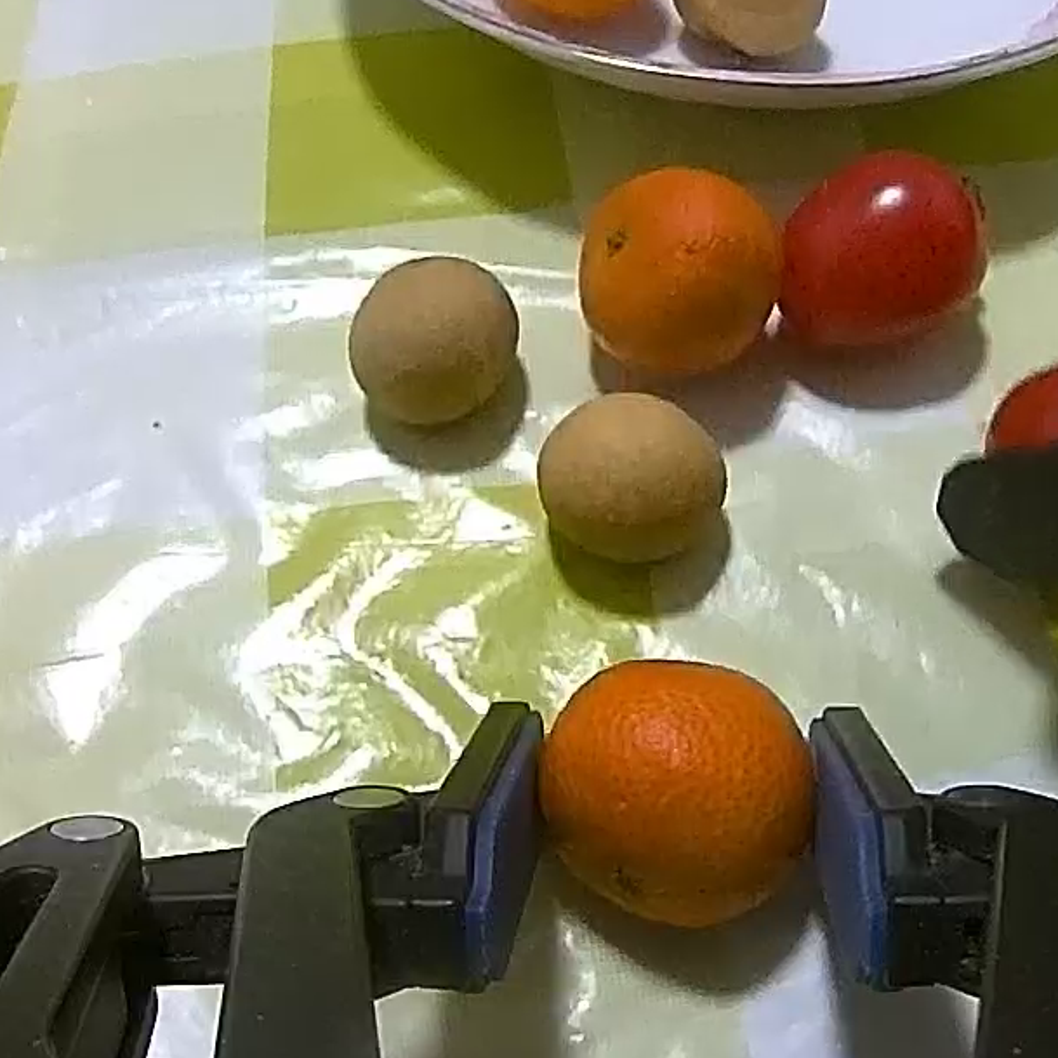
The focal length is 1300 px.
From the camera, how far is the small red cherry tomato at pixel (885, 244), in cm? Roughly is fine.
19 cm
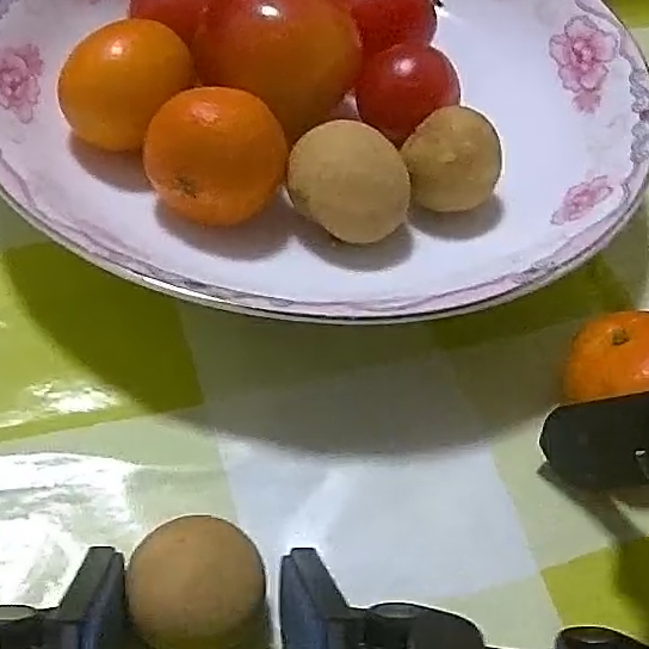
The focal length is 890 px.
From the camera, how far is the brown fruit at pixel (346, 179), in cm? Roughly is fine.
19 cm
